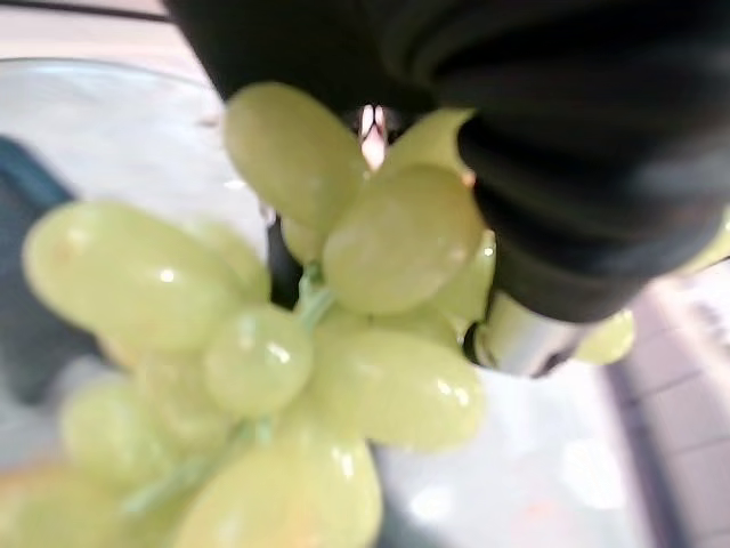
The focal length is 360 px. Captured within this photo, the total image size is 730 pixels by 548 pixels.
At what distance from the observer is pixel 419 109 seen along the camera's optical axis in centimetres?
8.4

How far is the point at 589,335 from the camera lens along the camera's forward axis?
7.2cm

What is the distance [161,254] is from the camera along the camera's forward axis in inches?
2.78

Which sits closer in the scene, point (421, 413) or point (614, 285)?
point (614, 285)

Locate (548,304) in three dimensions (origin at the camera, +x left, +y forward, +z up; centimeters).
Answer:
(-3.1, 6.5, -0.2)

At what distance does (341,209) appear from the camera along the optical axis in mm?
77

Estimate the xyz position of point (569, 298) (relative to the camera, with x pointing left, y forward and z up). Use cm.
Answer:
(-3.3, 6.1, 0.0)

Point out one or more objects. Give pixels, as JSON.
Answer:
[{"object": "grapes", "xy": [343, 331]}]

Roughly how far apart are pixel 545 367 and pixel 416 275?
3.6 cm

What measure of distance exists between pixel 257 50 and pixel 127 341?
0.06m

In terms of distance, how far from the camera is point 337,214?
78 millimetres

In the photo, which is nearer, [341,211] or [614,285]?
[614,285]

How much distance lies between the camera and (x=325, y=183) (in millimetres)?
73

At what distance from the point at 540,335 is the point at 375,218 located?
40mm

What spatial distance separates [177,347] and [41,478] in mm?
37

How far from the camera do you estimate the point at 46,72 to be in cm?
35.8

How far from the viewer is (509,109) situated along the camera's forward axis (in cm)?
5.0
